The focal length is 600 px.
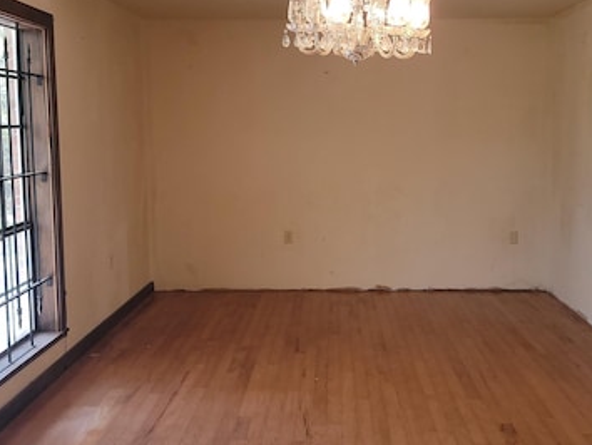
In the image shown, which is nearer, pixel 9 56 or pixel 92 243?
pixel 9 56

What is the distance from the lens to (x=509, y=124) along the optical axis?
506 cm

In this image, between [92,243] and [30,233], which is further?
[92,243]

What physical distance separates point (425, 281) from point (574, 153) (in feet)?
5.41

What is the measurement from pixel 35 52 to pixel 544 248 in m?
4.24

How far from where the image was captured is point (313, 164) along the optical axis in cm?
518

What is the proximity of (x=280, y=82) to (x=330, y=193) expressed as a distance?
41.3 inches

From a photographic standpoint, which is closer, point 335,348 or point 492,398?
point 492,398

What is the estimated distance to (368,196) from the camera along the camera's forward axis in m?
5.21

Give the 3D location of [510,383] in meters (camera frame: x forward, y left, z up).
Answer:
(3.41, -1.21, -0.90)

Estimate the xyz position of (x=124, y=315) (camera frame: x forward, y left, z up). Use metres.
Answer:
(4.65, 1.30, -0.70)

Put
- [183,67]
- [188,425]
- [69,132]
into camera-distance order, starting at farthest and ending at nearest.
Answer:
[183,67], [69,132], [188,425]

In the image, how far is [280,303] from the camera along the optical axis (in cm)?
499

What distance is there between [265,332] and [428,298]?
1555 millimetres

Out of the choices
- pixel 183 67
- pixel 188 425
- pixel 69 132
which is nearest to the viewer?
pixel 188 425

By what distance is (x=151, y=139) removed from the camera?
17.1ft

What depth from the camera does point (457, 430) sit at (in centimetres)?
291

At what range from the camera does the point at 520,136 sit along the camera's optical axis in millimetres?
5067

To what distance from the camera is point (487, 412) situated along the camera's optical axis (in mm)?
3087

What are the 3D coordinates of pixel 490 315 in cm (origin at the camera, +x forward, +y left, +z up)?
(463, -151, -71)

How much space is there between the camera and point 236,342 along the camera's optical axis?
13.6ft

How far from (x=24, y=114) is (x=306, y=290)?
2804mm

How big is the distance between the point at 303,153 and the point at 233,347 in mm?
1875
